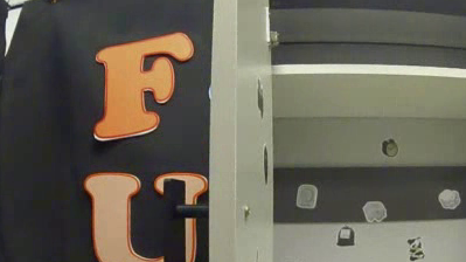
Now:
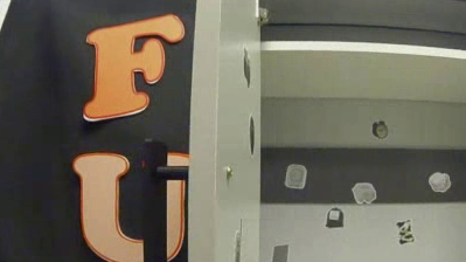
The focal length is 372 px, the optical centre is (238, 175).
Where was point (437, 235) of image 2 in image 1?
[447, 251]
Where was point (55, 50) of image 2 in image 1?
[64, 69]
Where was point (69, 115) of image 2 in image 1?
[79, 134]
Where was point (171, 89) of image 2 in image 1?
[180, 108]
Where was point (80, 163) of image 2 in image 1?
[91, 182]
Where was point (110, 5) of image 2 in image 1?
[118, 22]
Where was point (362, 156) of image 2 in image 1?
[372, 174]
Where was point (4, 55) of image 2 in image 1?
[12, 74]
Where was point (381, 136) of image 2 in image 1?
[391, 154]
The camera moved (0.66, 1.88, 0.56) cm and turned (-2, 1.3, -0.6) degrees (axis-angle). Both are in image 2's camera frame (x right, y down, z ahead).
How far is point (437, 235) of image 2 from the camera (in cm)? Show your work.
Match in image 1: (447, 251)
Lens distortion: too large to triangulate
Estimated depth ≈ 65.3 cm
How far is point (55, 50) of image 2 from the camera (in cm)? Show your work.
Match in image 1: (64, 69)
Lens distortion: too large to triangulate
Estimated depth ≈ 86.1 cm
